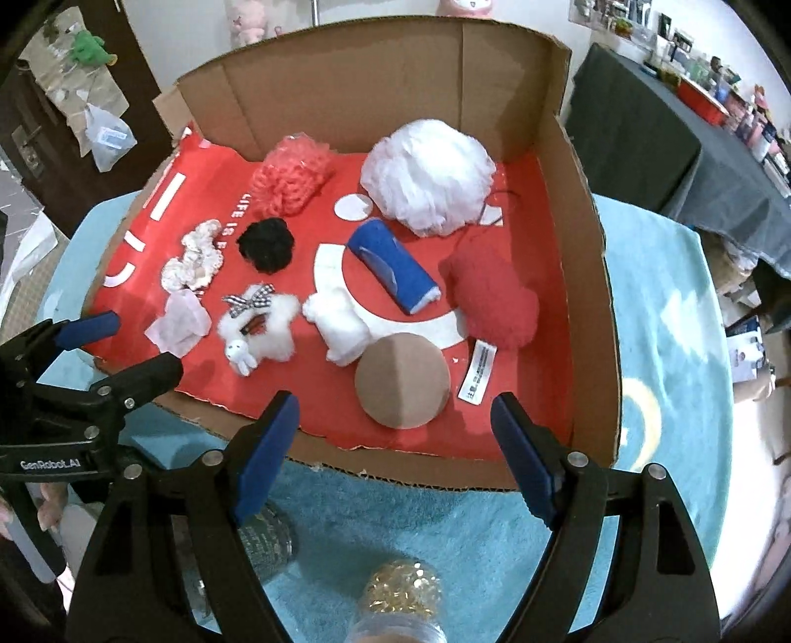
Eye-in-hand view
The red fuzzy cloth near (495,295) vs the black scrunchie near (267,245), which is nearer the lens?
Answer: the red fuzzy cloth
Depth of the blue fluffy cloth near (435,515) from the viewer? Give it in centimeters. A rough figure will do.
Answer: 14 centimeters
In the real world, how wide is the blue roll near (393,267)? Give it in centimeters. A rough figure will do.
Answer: 3 centimeters
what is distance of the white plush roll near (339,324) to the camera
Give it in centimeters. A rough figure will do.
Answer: 17 centimeters
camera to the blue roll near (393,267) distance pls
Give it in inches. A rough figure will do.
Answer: 7 inches
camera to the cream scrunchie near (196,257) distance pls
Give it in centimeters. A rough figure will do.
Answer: 22 centimeters
